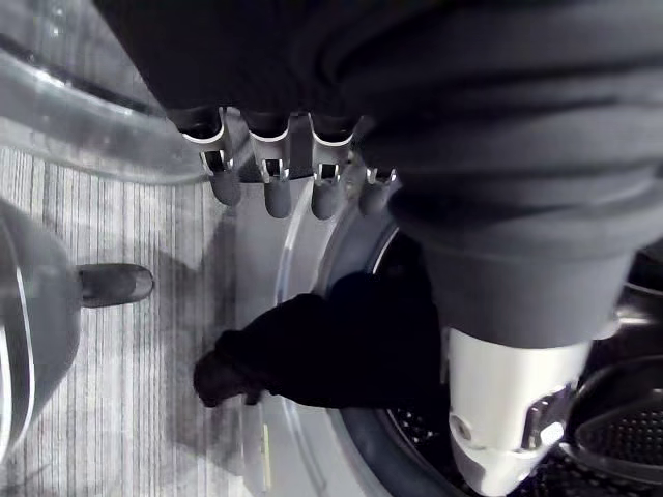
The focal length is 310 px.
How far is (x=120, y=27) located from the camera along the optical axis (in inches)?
2.61

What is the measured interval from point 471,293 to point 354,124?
0.273 feet

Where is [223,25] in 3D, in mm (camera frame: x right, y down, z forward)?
(-24, -47, 64)

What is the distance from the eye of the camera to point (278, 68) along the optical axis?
0.235ft

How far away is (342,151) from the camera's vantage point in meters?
0.146

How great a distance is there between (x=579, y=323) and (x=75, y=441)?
638 millimetres

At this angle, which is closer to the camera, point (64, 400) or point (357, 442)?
point (357, 442)

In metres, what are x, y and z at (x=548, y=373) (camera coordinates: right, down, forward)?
(0.050, 0.028, 0.076)

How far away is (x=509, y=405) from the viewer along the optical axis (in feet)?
0.281

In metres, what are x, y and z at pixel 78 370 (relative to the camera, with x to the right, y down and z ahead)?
(-0.390, 0.166, 0.467)

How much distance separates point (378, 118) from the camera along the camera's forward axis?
6.2 centimetres

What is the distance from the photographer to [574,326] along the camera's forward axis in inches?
2.62

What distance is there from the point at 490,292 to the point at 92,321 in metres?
0.593

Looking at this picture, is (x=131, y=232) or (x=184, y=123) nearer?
(x=184, y=123)

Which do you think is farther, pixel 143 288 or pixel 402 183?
pixel 143 288

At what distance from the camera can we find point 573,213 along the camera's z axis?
2.00 inches

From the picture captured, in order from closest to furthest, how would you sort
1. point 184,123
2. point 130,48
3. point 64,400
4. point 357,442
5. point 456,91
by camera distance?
point 456,91 < point 130,48 < point 184,123 < point 357,442 < point 64,400

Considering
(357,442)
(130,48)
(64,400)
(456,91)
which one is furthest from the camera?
(64,400)

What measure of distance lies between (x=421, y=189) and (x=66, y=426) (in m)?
0.624

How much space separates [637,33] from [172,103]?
0.335ft

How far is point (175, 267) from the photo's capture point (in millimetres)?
560

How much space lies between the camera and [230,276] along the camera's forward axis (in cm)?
61.0

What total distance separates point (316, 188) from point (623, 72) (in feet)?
0.478
